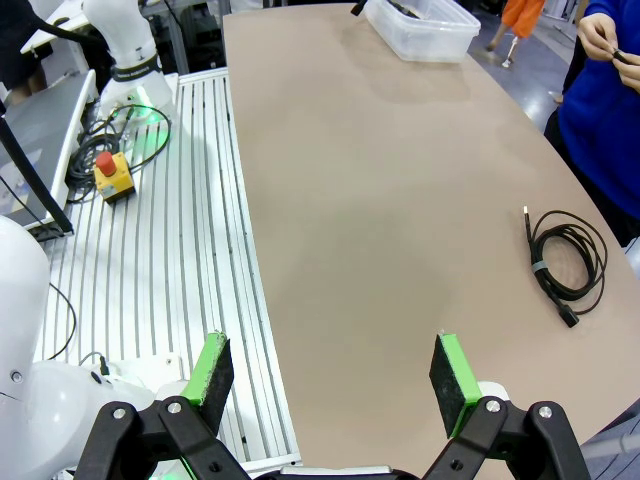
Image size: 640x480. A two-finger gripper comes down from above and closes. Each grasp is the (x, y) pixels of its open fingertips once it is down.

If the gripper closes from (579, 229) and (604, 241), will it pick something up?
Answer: No

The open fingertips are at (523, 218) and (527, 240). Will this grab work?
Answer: No

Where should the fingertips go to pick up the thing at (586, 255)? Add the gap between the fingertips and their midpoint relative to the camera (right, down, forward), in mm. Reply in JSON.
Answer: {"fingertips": [[585, 265], [610, 270]], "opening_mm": 57, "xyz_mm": [412, 30, 427]}

